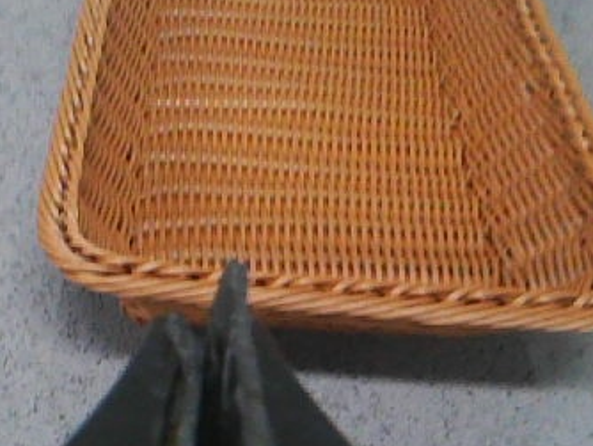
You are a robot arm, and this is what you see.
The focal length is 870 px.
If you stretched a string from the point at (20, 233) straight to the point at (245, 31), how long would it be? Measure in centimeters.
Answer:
19.8
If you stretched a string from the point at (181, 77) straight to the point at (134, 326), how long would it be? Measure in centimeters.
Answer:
16.5
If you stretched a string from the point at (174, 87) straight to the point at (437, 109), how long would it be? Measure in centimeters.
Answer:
14.7
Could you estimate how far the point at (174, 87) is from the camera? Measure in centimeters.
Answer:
47.5
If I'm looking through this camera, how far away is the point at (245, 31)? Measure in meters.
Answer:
0.521
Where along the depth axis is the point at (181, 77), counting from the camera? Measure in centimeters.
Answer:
48.1
